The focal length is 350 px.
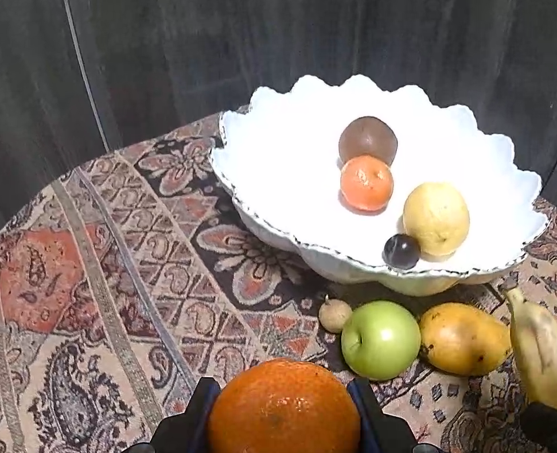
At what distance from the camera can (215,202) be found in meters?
0.32

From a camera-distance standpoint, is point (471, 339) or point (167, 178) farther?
point (167, 178)

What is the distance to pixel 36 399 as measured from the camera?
7.16 inches

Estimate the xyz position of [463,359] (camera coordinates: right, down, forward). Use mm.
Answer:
(114, 77, 184)

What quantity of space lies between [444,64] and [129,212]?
451mm

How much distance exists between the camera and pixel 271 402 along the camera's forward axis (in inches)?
3.22

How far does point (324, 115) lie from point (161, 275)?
0.779 feet

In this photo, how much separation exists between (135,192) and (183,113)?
20.3 centimetres

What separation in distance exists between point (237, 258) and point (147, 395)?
0.408ft

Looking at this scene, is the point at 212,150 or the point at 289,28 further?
the point at 289,28

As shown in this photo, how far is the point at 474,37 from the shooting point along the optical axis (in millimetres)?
369

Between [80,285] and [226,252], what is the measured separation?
0.12 meters

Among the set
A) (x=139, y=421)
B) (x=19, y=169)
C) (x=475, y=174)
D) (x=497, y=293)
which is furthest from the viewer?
(x=19, y=169)

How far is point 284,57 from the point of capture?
0.52 meters

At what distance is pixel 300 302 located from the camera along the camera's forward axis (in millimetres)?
246

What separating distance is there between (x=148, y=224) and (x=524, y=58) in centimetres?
46.3

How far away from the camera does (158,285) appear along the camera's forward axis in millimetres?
257

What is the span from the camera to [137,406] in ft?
0.61

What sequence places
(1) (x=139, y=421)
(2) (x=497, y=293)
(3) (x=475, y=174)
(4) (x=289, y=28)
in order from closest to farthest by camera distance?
1. (1) (x=139, y=421)
2. (2) (x=497, y=293)
3. (3) (x=475, y=174)
4. (4) (x=289, y=28)

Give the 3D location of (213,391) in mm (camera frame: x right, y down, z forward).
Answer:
(-21, 50, 100)

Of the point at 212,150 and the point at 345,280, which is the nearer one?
the point at 345,280

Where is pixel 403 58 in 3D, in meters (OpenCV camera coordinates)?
(0.192, -0.276, 0.495)

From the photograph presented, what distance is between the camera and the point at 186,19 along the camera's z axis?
0.40m
